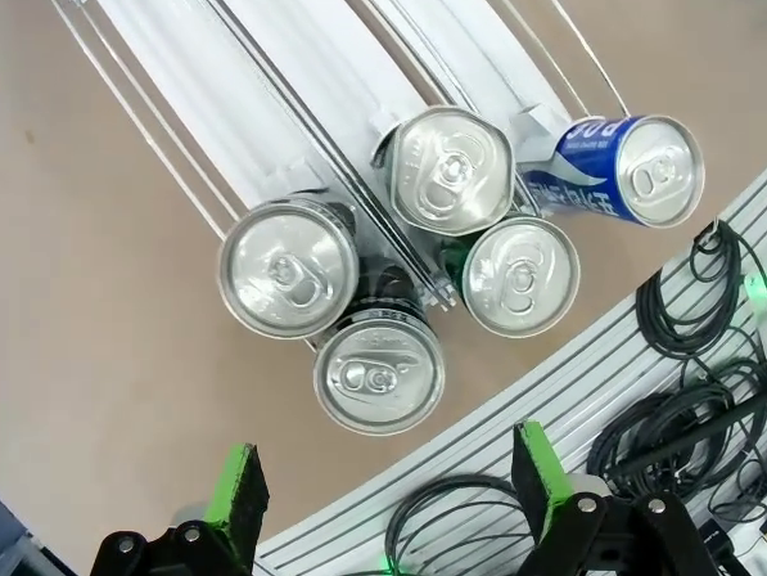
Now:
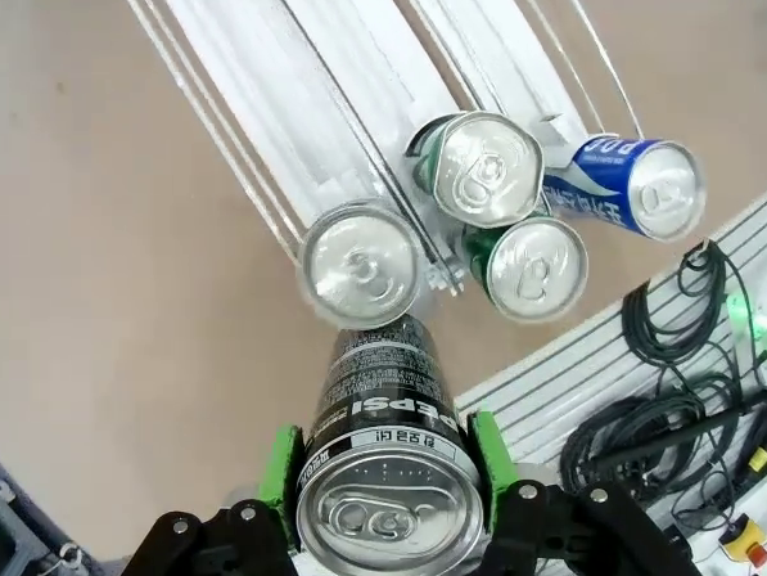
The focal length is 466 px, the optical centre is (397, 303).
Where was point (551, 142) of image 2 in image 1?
[531, 133]
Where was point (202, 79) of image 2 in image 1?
[163, 113]
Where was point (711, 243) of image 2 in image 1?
[721, 223]
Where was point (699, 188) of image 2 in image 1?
[697, 164]
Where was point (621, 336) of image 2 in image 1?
[638, 331]
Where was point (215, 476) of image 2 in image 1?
hidden
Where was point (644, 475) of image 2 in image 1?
[676, 472]
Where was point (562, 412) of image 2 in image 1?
[584, 417]
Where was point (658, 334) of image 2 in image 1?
[676, 326]
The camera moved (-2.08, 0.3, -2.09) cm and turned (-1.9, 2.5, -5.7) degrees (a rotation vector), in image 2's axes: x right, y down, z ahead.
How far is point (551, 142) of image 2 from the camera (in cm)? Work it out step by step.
Same point in image 1: (531, 133)
Lens distortion: too large to triangulate
Depth ≈ 28.4 cm
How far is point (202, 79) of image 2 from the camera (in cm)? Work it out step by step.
Same point in image 1: (163, 113)
Lens distortion: too large to triangulate
Depth ≈ 28.9 cm
